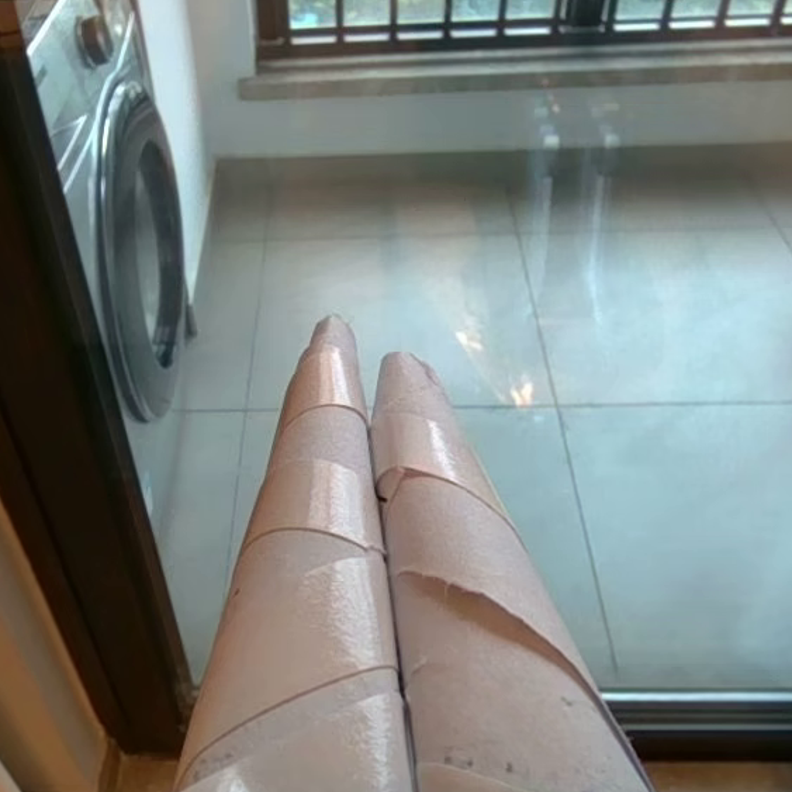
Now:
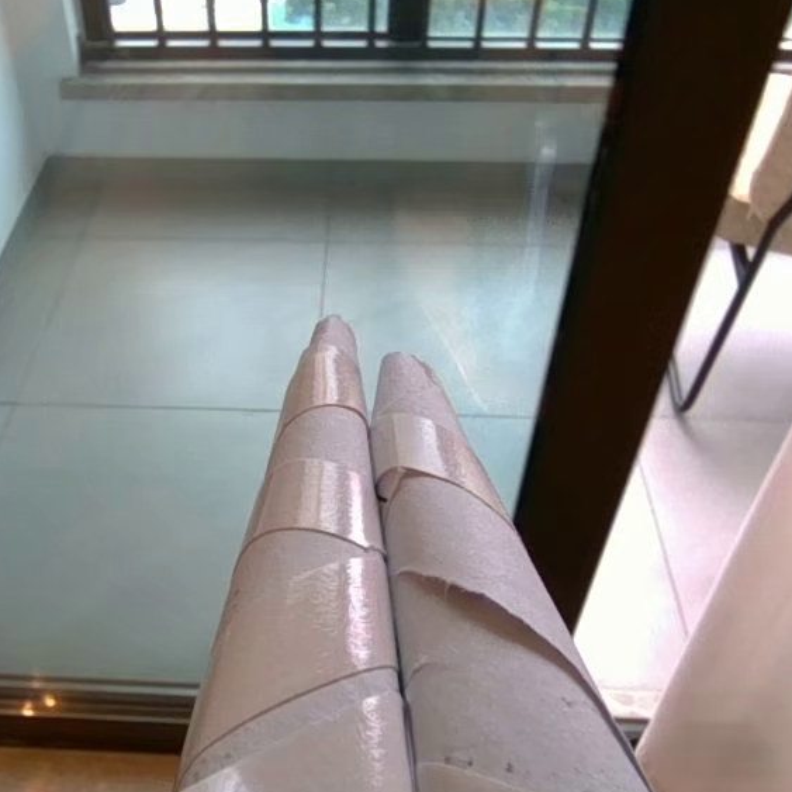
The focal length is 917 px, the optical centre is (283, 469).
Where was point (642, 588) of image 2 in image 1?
out of view
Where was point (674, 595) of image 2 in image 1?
out of view
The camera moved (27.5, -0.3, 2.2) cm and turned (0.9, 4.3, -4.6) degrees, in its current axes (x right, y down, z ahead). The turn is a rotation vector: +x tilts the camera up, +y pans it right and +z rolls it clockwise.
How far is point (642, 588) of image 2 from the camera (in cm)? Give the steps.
In image 1: out of view, so can't triangulate
Estimated depth ~ 149.2 cm
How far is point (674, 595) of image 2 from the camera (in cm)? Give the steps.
In image 1: out of view, so can't triangulate
Estimated depth ~ 148.0 cm
